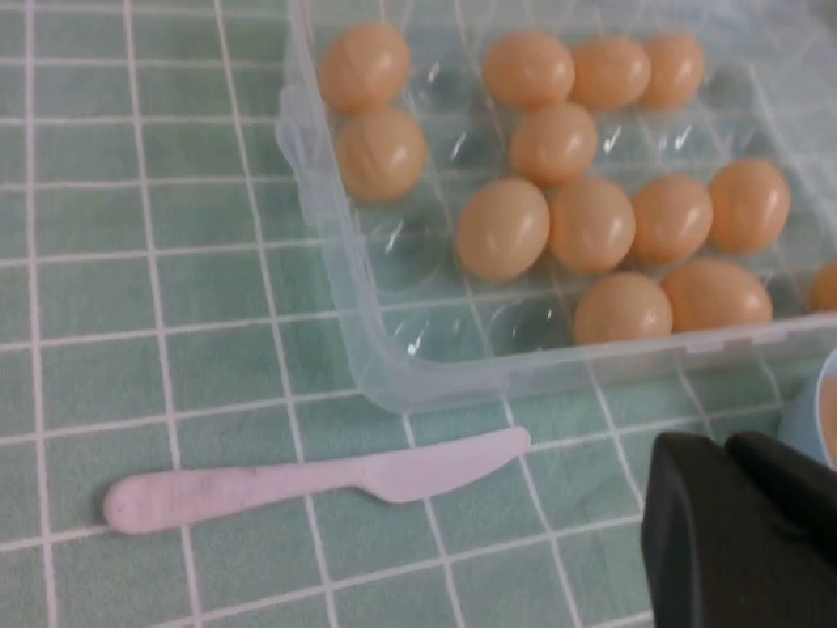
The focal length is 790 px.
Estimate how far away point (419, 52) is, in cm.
47.4
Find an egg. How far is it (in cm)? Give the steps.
Location: (504, 223)
Endpoints: (502, 179), (502, 280)
Size in the image = 280 − 179 = 101 px
Actual size ≈ 4.9 cm
Distance from the camera = focal length × actual size ÷ size in the image = 790 × 4.9 ÷ 101 = 38.3 cm
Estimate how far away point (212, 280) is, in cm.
36.9
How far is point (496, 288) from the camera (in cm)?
39.9
